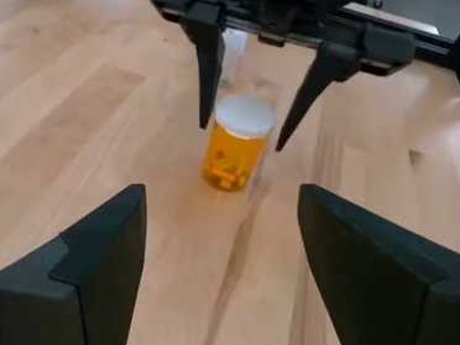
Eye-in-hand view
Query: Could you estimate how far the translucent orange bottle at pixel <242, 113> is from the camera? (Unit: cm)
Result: Approximately 29.4 cm
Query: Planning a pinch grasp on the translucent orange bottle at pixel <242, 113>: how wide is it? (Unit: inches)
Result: Approximately 1.6 in
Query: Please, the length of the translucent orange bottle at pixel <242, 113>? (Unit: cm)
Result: Approximately 7.6 cm
